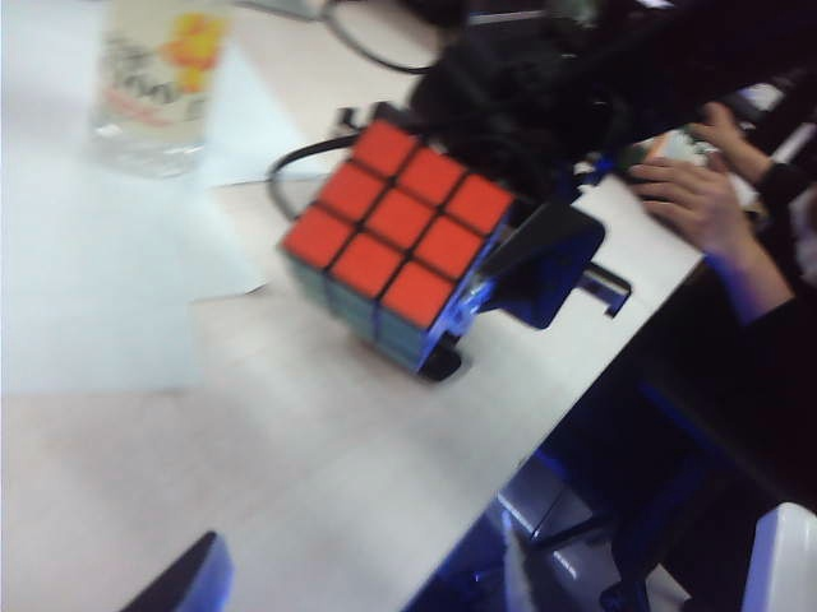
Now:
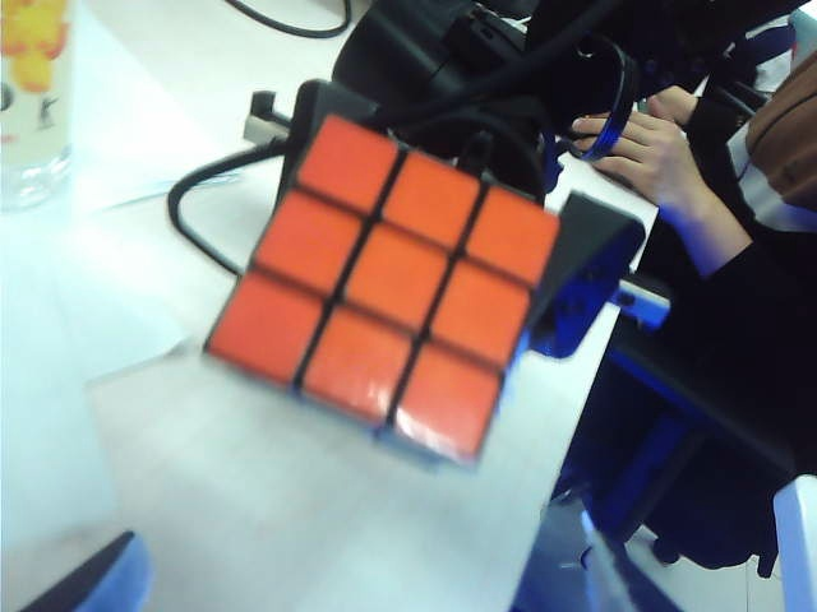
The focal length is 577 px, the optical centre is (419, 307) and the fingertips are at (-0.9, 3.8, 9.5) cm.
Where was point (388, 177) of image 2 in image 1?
[405, 159]
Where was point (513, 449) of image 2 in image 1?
[507, 414]
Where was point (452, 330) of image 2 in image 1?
[428, 254]
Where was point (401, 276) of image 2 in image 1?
[402, 218]
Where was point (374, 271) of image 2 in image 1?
[386, 213]
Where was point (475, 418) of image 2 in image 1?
[433, 306]
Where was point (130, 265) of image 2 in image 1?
[236, 227]
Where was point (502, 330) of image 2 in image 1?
[460, 259]
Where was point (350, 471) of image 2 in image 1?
[369, 399]
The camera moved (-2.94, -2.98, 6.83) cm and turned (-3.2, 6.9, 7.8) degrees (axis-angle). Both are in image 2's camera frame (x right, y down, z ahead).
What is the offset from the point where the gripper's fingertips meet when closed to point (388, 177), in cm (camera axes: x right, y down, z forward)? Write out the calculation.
Same point in image 1: (405, 159)
Lens distortion: small
Corrected for the turn = (405, 159) rotated by (3.2, -6.9, -7.8) degrees = (311, 130)
Shift in x = 311 - 388 = -77 px
Pixels from centre = 311 - 419 = -108 px
Depth = (focal length · move right - pixels from centre · move ahead) / shift = (577 · (-2.94) - (-108) · 6.83) / (-77) = (-1696.38 - (-737.64)) / (-77) = -958.74 / (-77) = 12.5 cm
Right of the camera = (x - centre x) · depth / focal length = (388 - 419) · 12.5 / 577 = -0.7 cm
Down from the camera = (y - centre y) · depth / focal length = (177 - 307) · 12.5 / 577 = -2.8 cm
Offset = (right, down, depth) - fingertips = (-0.7, -2.8, 12.5) - (-0.9, 3.8, 9.5) = (0.2, -6.6, 3.0) cm
Would the fingertips close on that exact spot? no
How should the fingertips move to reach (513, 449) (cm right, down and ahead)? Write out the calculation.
Same point in image 1: (507, 414)
Lens distortion: small
Corrected for the turn = (507, 414) rotated by (3.2, -6.9, -7.8) degrees = (448, 372)
Shift in y = 372 - 449 = -77 px
Pixels from centre = 372 - 307 = 65 px
Depth = (focal length · move down - pixels from centre · move ahead) / shift = (577 · (-2.98) - 65 · 6.83) / (-77) = (-1719.46 - 443.95) / (-77) = -2163.41 / (-77) = 28.1 cm
Right of the camera = (x - centre x) · depth / focal length = (513 - 419) · 28.1 / 577 = 4.6 cm
Down from the camera = (y - centre y) · depth / focal length = (449 - 307) · 28.1 / 577 = 6.9 cm
Offset = (right, down, depth) - fingertips = (4.6, 6.9, 28.1) - (-0.9, 3.8, 9.5) = (5.5, 3.1, 18.6) cm
Would the fingertips close on that exact spot? no
